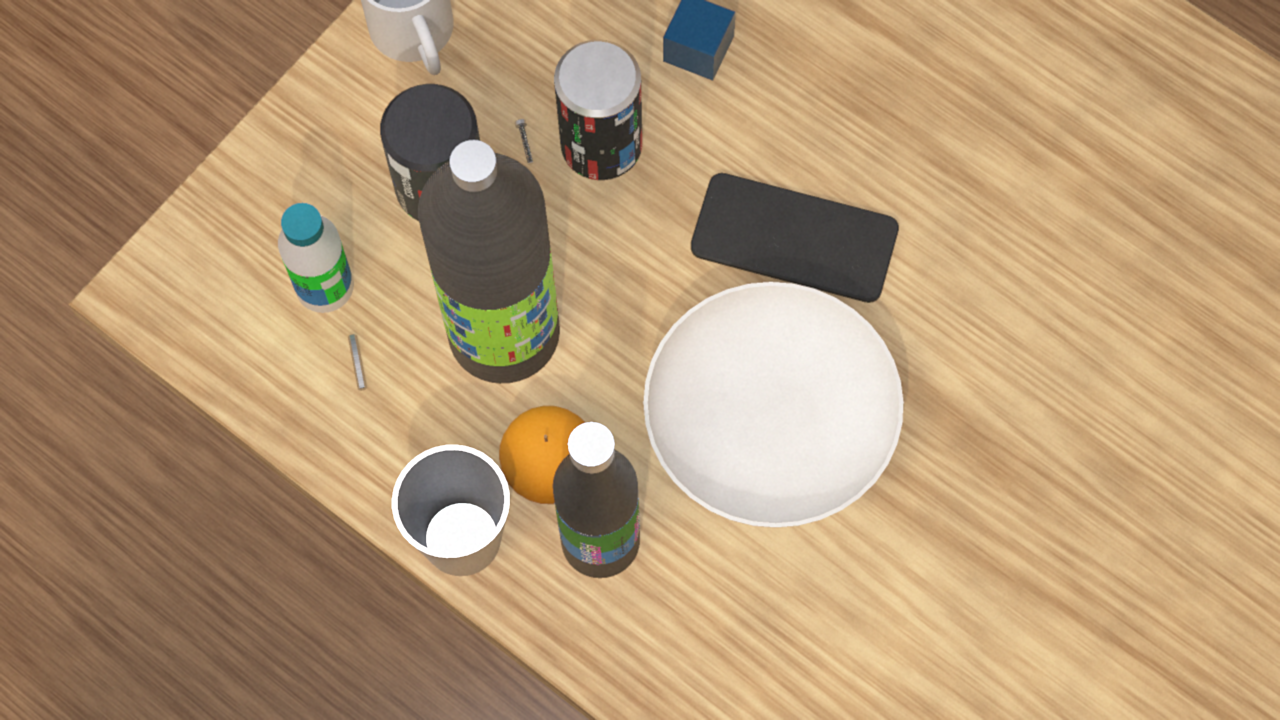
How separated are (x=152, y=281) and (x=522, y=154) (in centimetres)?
31.0

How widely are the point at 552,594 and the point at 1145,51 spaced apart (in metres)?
0.66

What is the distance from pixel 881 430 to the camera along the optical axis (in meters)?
1.77

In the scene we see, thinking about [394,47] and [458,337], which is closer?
[458,337]

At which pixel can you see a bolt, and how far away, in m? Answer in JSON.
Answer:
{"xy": [521, 127], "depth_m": 1.882}

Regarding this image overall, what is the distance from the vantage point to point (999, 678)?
1.73m

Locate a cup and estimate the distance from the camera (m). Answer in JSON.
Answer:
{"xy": [452, 508], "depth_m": 1.775}

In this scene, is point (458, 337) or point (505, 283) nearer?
point (505, 283)

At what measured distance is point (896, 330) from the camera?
1.82 meters

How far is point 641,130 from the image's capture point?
1.84 metres

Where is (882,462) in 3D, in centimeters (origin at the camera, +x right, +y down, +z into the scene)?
(18.0, 7.6, 174.1)

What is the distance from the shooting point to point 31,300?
2.74m

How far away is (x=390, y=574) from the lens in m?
2.62

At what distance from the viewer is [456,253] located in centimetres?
159.0

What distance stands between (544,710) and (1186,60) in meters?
1.06

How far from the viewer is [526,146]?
6.156 feet

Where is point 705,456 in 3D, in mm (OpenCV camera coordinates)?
(50, 74, 1783)

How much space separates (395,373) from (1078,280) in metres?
0.54

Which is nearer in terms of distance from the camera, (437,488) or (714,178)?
(437,488)
